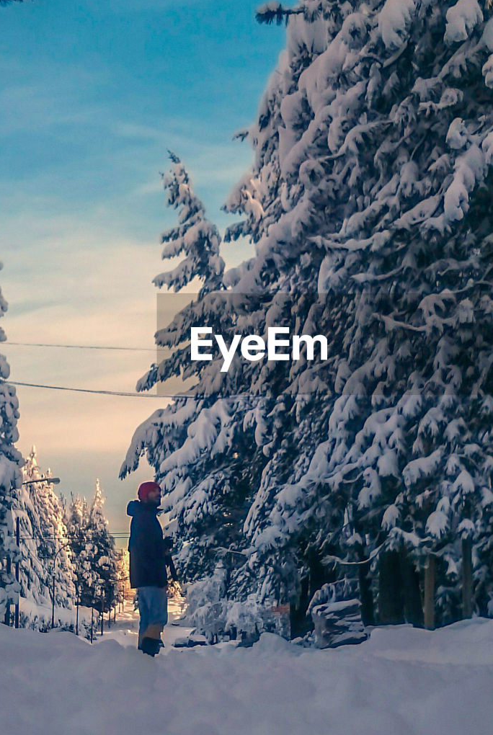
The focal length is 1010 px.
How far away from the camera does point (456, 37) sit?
1143 cm

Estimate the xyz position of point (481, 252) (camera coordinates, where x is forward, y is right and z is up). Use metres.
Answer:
(12.79, 2.99, 1.47)

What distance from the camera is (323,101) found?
13.9 meters

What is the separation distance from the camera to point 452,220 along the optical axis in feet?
39.4

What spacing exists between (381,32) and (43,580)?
57.7 m

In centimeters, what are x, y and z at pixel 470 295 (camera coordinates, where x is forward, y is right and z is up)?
(1271, 283, 92)

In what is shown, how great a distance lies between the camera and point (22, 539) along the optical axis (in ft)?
181

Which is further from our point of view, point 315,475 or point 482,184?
point 315,475

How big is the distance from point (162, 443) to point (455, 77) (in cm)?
1522

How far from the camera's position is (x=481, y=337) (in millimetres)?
12611

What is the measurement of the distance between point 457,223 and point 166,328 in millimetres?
14025

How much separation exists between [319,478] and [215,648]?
3.25 meters

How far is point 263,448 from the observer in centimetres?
1763

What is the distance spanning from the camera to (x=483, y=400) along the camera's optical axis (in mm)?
13044

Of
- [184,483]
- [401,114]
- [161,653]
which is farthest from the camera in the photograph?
[184,483]

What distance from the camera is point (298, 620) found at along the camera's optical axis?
941 inches

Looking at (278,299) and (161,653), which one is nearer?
(161,653)

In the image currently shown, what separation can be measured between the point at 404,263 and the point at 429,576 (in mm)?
7335

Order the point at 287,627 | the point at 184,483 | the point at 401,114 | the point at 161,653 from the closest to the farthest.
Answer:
the point at 161,653
the point at 401,114
the point at 184,483
the point at 287,627

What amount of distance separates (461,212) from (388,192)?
5.70ft

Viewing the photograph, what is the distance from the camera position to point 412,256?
1292 cm

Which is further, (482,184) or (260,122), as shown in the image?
(260,122)

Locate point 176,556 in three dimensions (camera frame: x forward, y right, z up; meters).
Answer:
(28.31, -1.95, -5.29)
